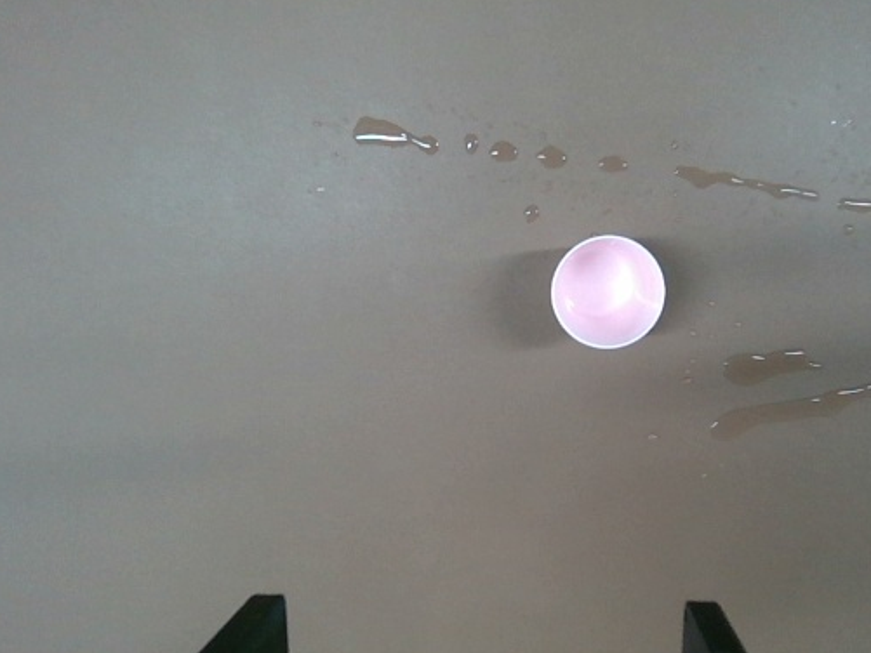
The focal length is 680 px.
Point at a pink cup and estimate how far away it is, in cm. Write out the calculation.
Location: (605, 285)
Opposite edges: (608, 235), (608, 348)
Span in the image = 348 - 235 = 113 px
True span ≈ 8.2 cm
Distance = focal length * true span / span in the image = 680 * 8.2 / 113 = 49.3 cm
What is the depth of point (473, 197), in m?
0.521
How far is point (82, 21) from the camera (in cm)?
49.1
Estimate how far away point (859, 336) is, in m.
0.544
